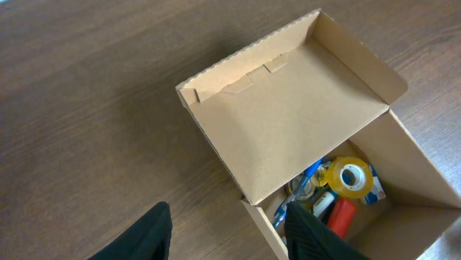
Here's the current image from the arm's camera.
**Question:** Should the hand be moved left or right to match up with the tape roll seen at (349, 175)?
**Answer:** right

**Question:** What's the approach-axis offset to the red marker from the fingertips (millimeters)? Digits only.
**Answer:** 145

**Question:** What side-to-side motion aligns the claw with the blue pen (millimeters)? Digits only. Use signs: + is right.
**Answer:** 100

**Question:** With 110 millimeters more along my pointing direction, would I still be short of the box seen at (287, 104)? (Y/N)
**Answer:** Y

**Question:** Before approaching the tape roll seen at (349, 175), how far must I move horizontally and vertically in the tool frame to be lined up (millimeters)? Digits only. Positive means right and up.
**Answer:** [164, -125]

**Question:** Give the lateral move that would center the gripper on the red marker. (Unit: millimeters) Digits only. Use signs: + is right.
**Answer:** 140

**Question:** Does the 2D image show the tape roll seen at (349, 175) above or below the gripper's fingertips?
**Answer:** above

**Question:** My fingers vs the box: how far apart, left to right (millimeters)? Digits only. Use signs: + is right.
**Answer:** 65

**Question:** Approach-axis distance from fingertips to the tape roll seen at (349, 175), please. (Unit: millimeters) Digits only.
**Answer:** 191

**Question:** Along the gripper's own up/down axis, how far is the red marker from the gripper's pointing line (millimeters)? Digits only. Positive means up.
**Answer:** -160

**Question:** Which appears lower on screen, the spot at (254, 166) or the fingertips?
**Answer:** the fingertips

